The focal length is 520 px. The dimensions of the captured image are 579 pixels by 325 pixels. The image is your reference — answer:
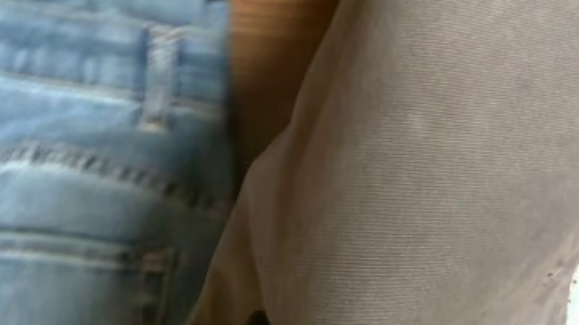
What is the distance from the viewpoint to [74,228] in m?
0.233

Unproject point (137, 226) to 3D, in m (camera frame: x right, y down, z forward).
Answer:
(-0.069, 0.029, 0.237)

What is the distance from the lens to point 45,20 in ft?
0.820

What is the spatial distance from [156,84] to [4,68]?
0.230 feet

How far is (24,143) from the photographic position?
0.784 ft

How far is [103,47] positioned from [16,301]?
12.2cm

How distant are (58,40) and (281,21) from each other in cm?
11.3

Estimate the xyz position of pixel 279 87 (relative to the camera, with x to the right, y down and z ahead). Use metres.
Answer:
(-0.005, -0.040, 0.276)

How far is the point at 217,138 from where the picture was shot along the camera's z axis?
254mm

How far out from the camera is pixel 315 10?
0.285 meters

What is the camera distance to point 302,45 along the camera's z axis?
0.281m

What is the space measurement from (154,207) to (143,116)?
4.5cm

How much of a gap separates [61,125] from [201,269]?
93 mm

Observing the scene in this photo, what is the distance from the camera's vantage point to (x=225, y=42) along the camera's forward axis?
270 mm

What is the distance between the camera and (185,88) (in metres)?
0.256

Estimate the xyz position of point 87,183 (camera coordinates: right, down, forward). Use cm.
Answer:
(-9.2, 0.9, 23.8)

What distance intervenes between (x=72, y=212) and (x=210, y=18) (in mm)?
116

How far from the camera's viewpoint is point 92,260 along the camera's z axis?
0.230 metres
